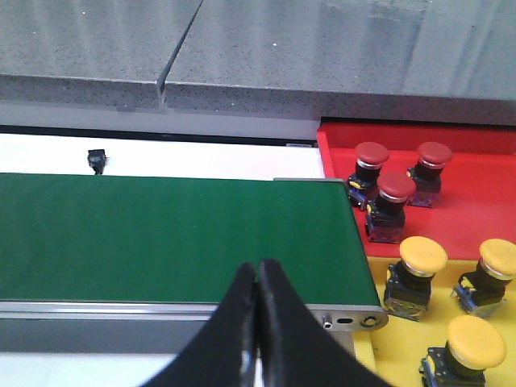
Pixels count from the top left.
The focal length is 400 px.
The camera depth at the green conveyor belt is thirteen inches.
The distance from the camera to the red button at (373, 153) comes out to eighteen inches.
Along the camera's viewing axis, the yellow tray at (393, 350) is fourteen inches out.
